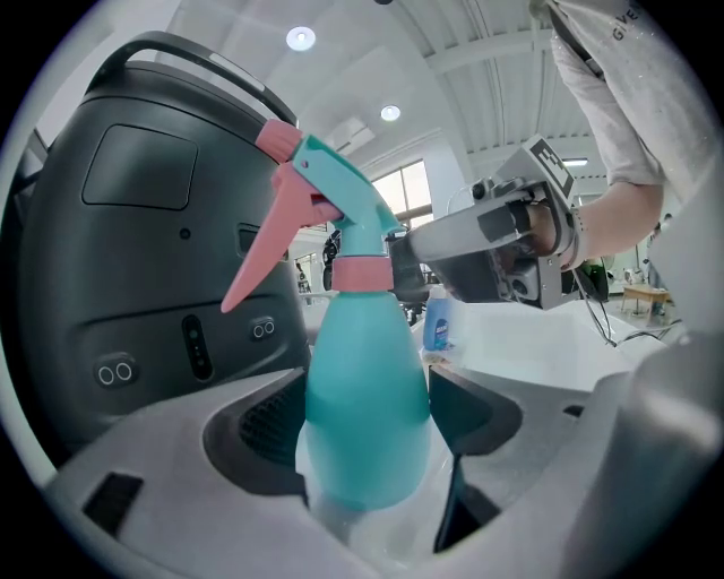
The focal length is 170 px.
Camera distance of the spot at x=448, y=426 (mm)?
roughly 63 mm

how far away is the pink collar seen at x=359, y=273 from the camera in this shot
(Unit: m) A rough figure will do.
roughly 0.08 m

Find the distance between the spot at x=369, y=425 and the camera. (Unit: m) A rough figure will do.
roughly 0.07 m

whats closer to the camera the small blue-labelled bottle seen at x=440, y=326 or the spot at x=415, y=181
the small blue-labelled bottle seen at x=440, y=326

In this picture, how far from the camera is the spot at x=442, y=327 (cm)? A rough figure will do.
roughly 28 cm

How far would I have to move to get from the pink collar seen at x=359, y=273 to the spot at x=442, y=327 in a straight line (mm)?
roughly 251 mm

